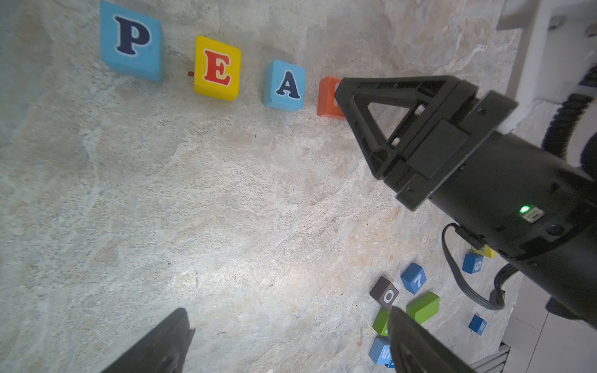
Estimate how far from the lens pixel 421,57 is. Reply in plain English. 9.2 inches, roughly.
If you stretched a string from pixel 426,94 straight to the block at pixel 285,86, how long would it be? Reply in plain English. Roughly 3.8 inches.
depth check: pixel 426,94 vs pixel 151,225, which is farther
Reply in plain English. Pixel 151,225 sits farther back.
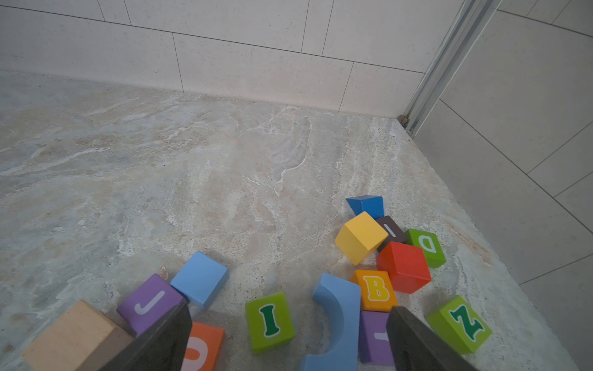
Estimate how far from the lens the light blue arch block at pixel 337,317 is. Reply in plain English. 5.8 inches, roughly.
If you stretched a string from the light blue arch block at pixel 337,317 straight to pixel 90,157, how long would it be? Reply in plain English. Roughly 12.0 inches.
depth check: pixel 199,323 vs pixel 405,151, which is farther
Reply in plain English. Pixel 405,151 sits farther back.
